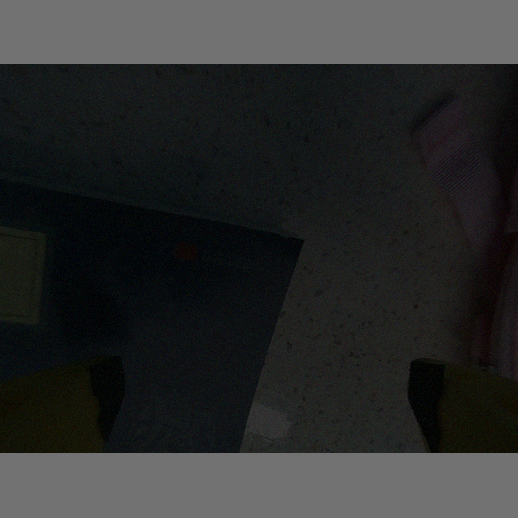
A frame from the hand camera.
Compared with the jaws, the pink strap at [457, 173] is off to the right.
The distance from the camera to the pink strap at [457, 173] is 6 inches.
